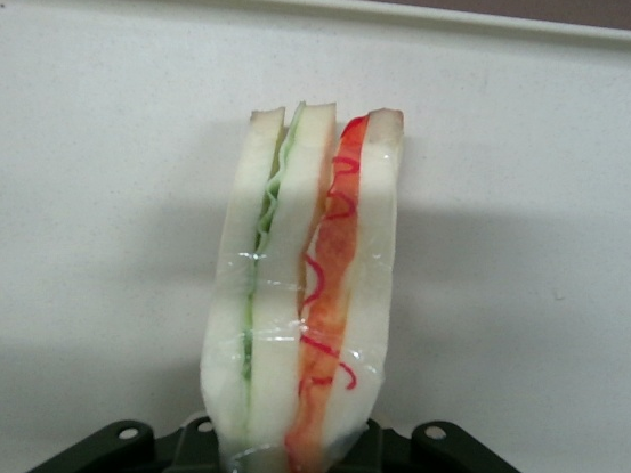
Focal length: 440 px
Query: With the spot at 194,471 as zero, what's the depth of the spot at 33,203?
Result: The distance from the camera to the spot at 33,203 exceeds that to the spot at 194,471 by 8.5 cm.
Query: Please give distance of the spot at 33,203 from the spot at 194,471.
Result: From the spot at 33,203 to the spot at 194,471 it is 13.5 cm.
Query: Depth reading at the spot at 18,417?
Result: The estimated depth of the spot at 18,417 from the camera is 19.2 cm.
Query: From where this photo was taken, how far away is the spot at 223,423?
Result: The spot at 223,423 sits 10.7 cm from the camera.
